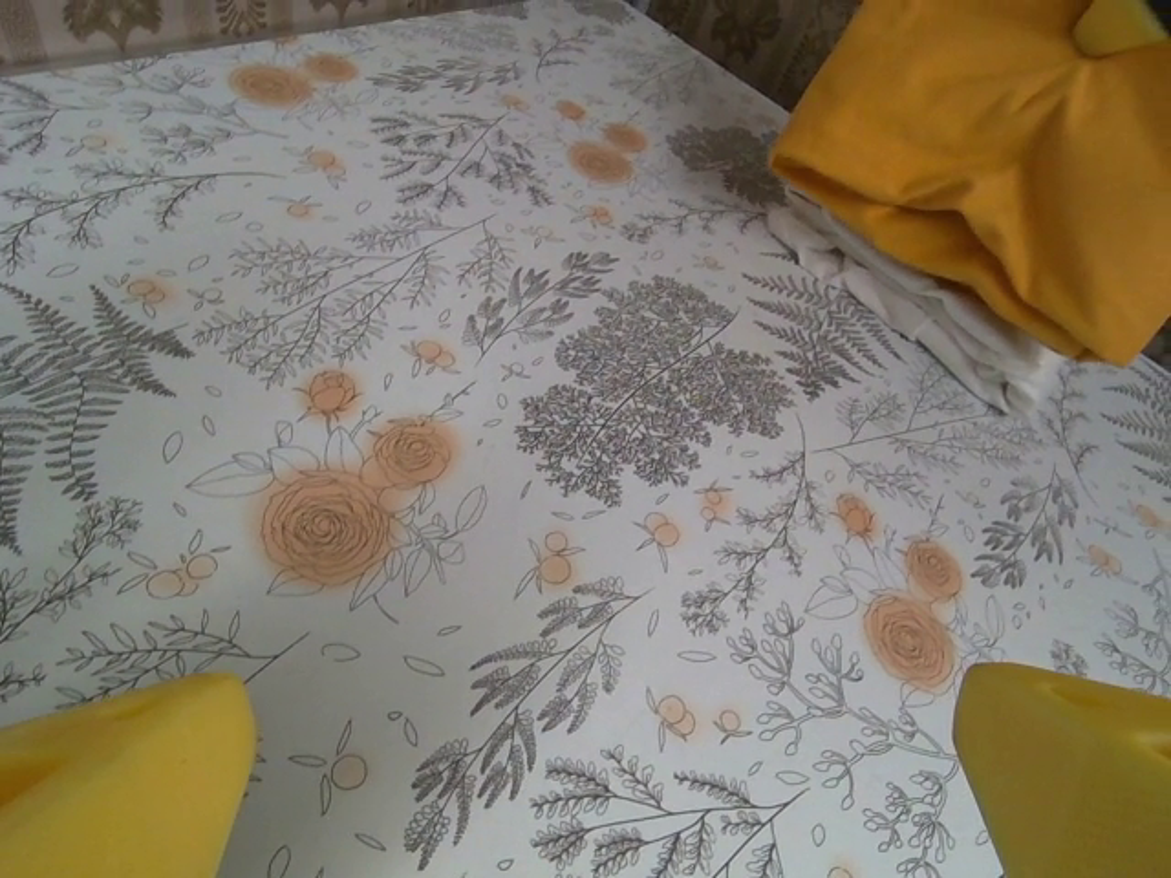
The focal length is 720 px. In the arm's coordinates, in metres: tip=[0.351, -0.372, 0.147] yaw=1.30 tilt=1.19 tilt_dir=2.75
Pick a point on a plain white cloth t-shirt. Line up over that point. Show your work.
Plain white cloth t-shirt: pixel (915, 321)
Going straight down, the gripper lands at: (466, 876)
Error right in the picture: about 0.215 m
Error up in the picture: about 0.273 m
Picture right, in the arm's axes = (cos(yaw), sin(yaw)) = (cos(1.30), sin(1.30)) = (0.267, 0.964)
Picture up, in the arm's axes = (-sin(yaw), cos(yaw)) = (-0.964, 0.267)
Move = error right * picture right + error up * picture up = 0.215 * (0.267, 0.964) + 0.273 * (-0.964, 0.267) = (-0.206, 0.280) m
Target = tip + move = (0.351, -0.372) + (-0.206, 0.280) = (0.145, -0.092) m
Length of the move = sqrt((-0.206)^2 + 0.280^2) = 0.348 m
Lined up before moving (within 0.02 m)? 0.348 >= 0.02, so no
